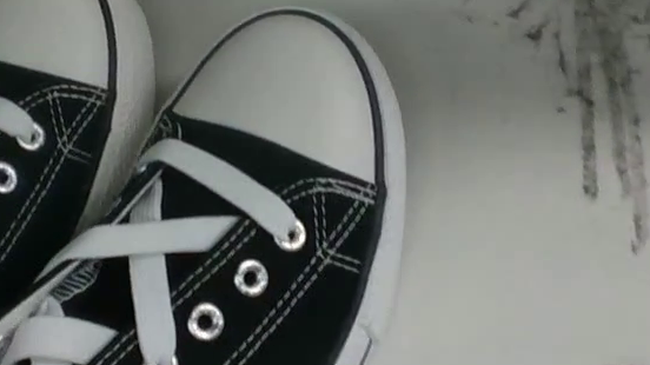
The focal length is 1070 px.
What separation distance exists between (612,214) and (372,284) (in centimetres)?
8.4

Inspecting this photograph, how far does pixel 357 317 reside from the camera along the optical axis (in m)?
0.323

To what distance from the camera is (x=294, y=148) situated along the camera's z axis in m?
0.325

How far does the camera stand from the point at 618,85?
37.3 centimetres

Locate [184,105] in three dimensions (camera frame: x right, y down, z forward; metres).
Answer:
(-0.046, -0.025, 0.344)

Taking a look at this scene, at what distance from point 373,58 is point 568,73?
0.073 meters

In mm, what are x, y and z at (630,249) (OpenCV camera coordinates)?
(95, 21, 348)

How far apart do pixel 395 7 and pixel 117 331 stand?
0.571 ft

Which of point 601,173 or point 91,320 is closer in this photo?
point 91,320

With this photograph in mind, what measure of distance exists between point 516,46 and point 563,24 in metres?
0.018

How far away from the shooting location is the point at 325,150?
12.87 inches

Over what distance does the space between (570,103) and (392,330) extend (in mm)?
99

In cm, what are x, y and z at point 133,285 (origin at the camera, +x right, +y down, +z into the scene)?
(-5.4, 2.9, 29.6)

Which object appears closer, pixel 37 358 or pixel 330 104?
pixel 37 358

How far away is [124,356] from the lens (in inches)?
11.29

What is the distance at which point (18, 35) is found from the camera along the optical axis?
0.360 metres

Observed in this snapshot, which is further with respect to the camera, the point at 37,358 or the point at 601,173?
the point at 601,173

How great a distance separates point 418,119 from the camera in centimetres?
38.1

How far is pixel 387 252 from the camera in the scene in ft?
1.105

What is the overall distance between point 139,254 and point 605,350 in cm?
14.5

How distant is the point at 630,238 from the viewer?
350 mm
